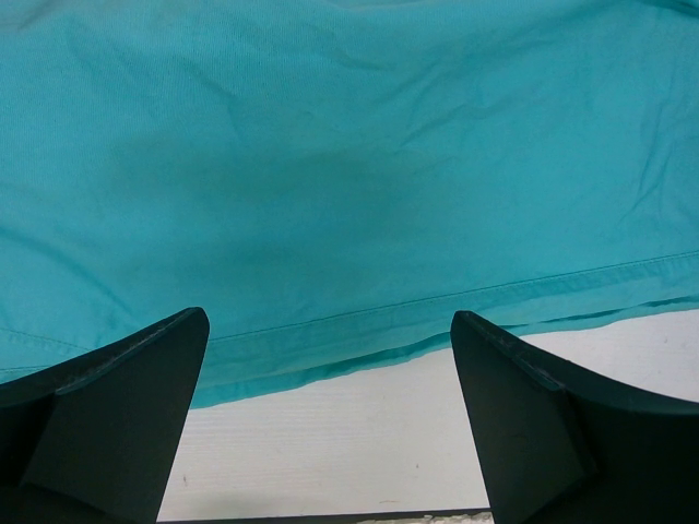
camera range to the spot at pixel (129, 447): 10cm
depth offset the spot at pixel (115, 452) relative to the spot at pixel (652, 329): -22cm
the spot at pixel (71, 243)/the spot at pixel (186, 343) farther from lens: The spot at pixel (71, 243)
